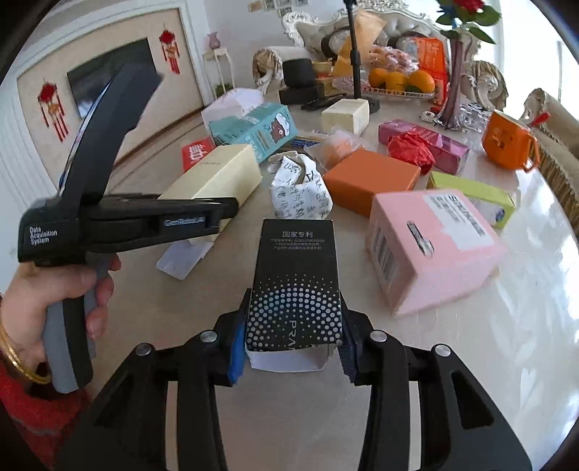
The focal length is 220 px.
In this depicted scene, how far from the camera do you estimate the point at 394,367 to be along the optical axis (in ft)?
0.190

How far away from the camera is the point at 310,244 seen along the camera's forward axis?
117 millimetres

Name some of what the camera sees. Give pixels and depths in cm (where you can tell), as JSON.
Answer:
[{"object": "fruit tray", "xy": [398, 82], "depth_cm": 40.7}, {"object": "crumpled paper wad", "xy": [302, 188], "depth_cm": 14.6}, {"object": "orange mug", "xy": [507, 139]}, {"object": "pink box", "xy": [430, 249], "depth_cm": 9.3}, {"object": "yellow-green box", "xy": [474, 195], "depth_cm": 14.1}, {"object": "orange box", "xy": [368, 178], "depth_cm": 17.2}]

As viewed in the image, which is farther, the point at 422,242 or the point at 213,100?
the point at 213,100

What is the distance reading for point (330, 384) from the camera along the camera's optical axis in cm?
9.9

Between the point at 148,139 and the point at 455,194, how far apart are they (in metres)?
3.290

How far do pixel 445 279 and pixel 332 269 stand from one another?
60 mm

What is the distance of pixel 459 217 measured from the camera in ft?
0.345

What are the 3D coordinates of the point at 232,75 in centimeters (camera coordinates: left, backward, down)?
(92.3, -262.2, -245.2)

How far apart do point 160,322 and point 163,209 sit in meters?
0.095

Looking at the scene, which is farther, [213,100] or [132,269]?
[213,100]

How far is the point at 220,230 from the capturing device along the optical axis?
0.627 feet

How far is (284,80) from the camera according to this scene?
0.457 meters

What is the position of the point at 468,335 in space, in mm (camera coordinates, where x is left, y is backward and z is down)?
(-111, -98, 62)

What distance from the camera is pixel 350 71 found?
0.523 m

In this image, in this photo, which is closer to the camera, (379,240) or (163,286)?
(379,240)

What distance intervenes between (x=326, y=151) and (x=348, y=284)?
13.8cm

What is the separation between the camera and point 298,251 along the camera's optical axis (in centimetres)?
11.4
